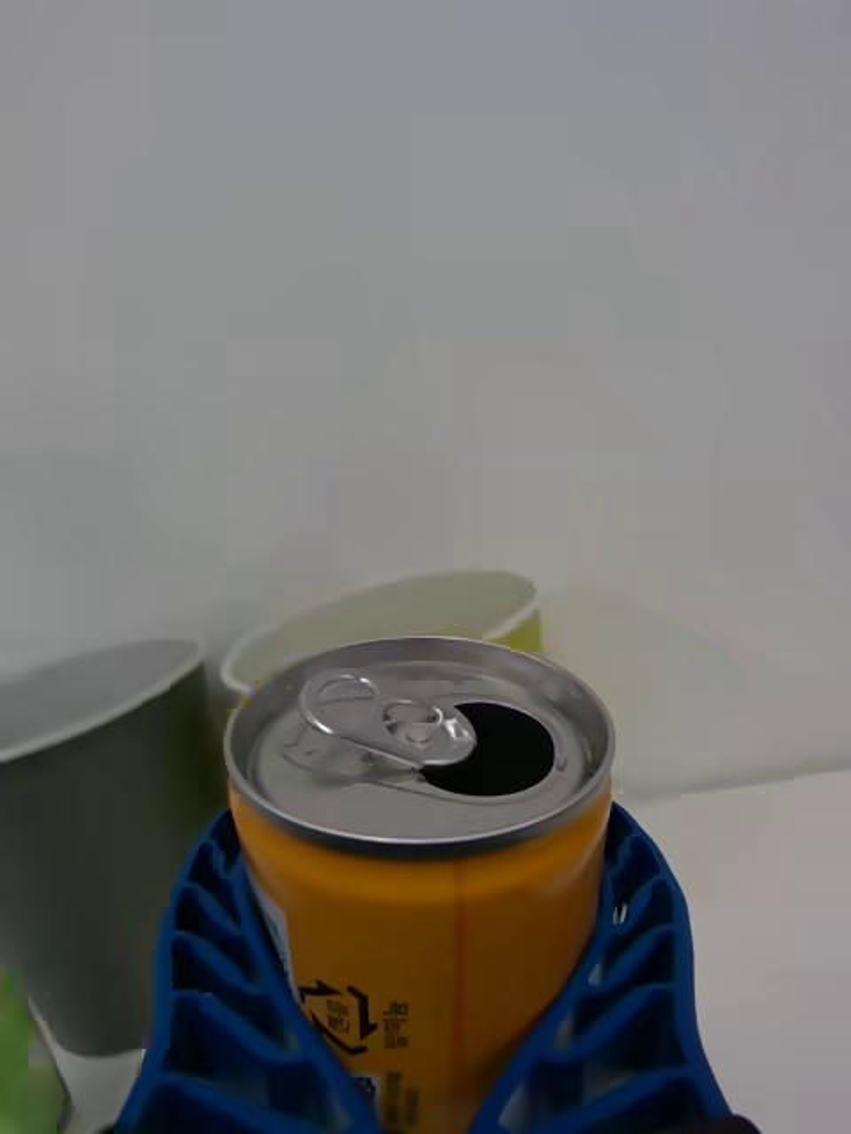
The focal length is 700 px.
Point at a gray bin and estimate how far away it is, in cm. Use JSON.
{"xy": [91, 833], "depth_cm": 40.3}
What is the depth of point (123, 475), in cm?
52.2
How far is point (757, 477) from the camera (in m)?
0.494
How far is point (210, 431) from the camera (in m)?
0.510
